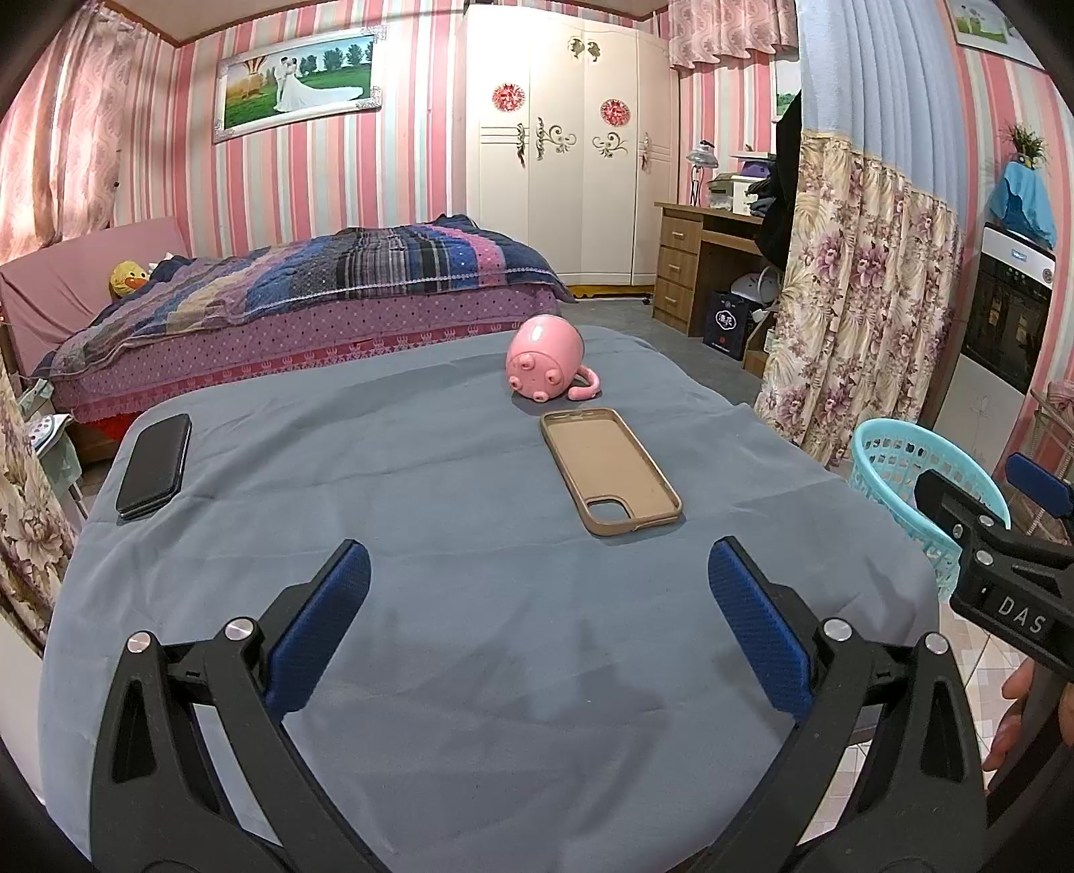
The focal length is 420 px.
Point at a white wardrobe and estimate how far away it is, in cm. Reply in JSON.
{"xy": [572, 104], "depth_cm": 211.9}
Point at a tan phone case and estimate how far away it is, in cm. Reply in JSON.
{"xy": [602, 462], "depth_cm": 33.7}
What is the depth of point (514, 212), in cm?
240.6
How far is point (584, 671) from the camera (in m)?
0.186
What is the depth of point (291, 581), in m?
0.220
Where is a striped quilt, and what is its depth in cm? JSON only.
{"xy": [442, 256], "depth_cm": 119.9}
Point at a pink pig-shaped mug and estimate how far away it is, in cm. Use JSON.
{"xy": [546, 350], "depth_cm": 40.6}
